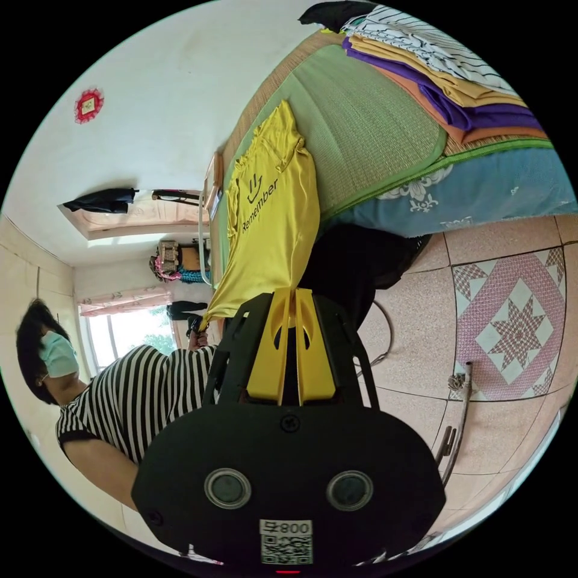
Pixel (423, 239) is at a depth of 57.8 cm.
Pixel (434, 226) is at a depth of 29.2 cm.
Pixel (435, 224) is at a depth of 28.3 cm.
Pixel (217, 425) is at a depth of 4.2 cm.
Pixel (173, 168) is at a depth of 97.7 cm.
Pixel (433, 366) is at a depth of 61.7 cm.
